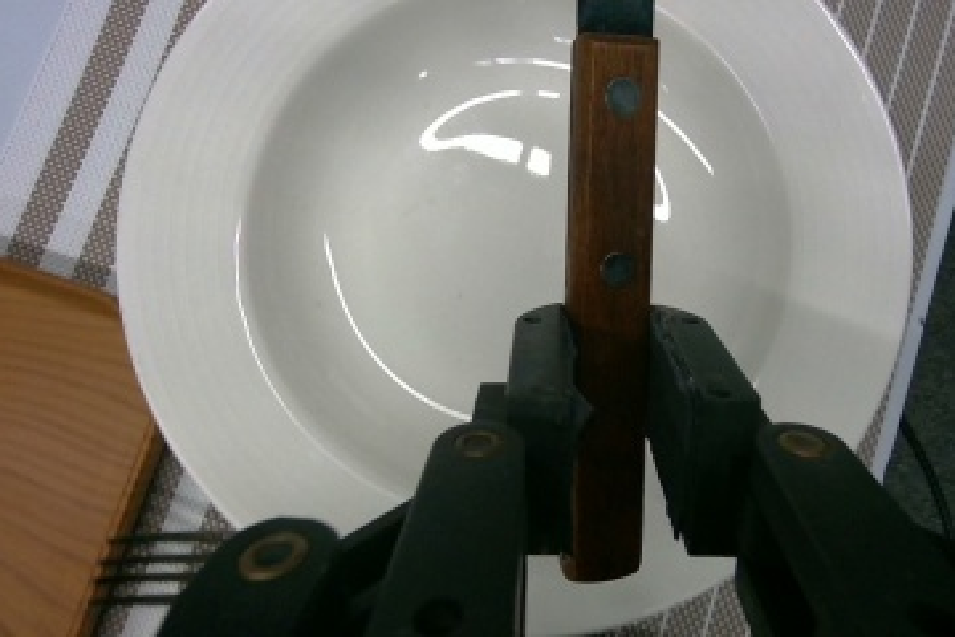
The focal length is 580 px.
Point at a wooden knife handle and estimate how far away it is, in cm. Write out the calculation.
Pixel: (614, 59)
Edge pixels: (599, 580), (616, 36)
Apparent span = sqrt((616 - 599)^2 + (580 - 36)^2) = 544 px
True span ≈ 8.8 cm
Depth = focal length * true span / apparent span = 580 * 8.8 / 544 = 9.4 cm
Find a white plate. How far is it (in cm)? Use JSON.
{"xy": [343, 200], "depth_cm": 17.5}
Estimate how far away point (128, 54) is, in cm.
19.1
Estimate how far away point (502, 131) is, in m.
0.18
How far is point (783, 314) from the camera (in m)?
0.16
